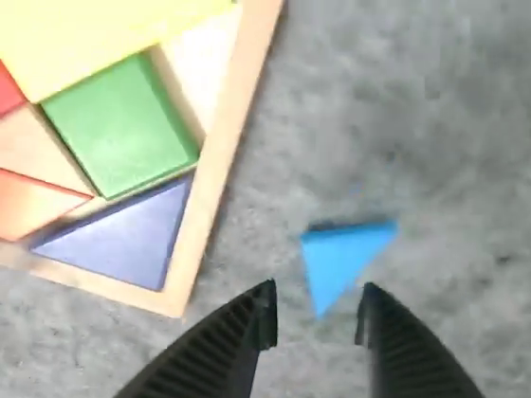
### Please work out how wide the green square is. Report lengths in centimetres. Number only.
3.6

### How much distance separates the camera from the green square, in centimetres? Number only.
13.2

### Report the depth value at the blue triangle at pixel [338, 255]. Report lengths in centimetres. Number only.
15.4

